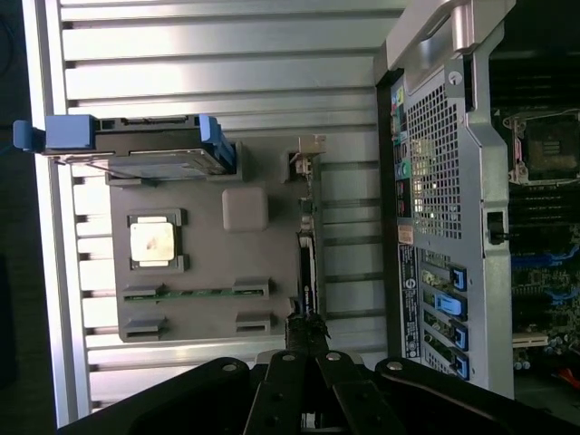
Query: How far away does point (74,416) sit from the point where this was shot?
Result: approx. 38.2 cm
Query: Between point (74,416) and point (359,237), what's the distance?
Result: approx. 36.3 cm
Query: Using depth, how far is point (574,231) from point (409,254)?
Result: approx. 17.7 cm
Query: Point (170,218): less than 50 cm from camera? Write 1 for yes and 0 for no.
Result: 1
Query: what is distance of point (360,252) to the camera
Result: approx. 38.3 cm
